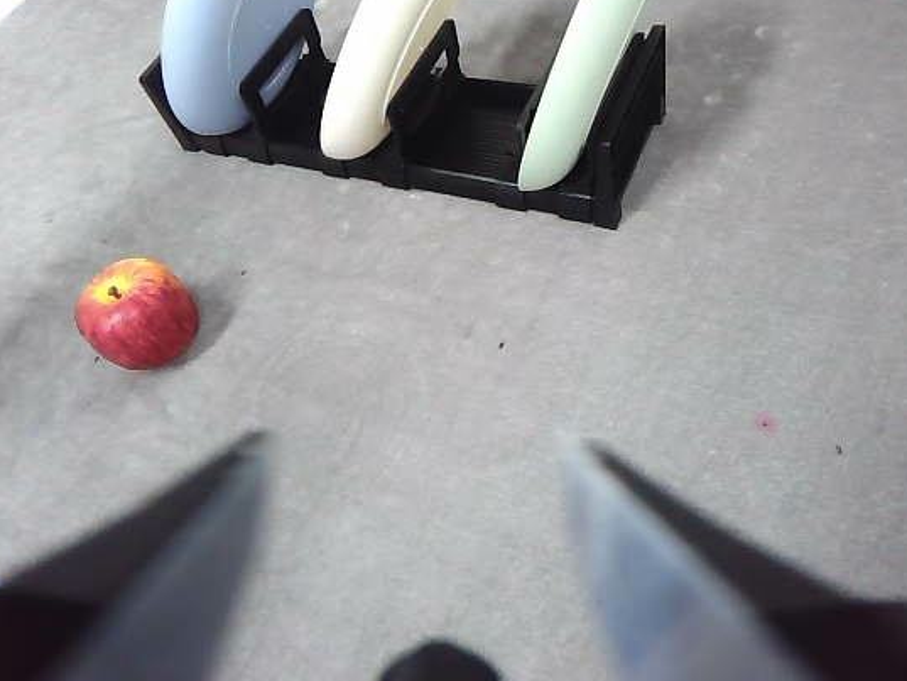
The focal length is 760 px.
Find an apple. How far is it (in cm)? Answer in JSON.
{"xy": [139, 315], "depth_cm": 49.9}
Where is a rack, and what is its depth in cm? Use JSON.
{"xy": [434, 134], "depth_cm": 60.9}
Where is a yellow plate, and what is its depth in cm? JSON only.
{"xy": [402, 24], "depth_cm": 46.0}
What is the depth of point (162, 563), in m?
0.10
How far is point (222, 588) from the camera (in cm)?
11.5
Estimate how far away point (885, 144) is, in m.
0.50
